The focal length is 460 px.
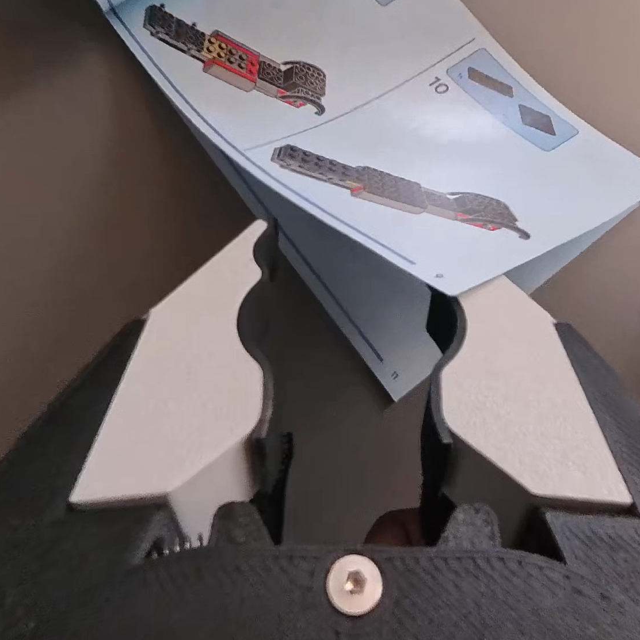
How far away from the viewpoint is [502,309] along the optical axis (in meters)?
0.095

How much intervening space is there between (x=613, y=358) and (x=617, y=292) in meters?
0.026

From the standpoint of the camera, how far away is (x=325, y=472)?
0.169 metres

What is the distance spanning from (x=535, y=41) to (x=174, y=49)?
5.96 inches

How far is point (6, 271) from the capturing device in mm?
178

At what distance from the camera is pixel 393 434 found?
6.66 inches

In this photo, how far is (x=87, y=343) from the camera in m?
0.175

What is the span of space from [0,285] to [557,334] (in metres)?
0.185

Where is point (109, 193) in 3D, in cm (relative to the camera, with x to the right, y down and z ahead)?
(-7.9, -5.0, 18.0)

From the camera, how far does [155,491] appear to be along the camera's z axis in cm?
6.8

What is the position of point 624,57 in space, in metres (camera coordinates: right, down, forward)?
(0.132, -0.114, 0.177)

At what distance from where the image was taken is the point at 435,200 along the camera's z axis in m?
0.158

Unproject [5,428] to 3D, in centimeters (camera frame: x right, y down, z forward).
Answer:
(-10.6, 3.5, 17.4)

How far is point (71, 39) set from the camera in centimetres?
18.5

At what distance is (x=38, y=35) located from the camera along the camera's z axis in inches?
7.31
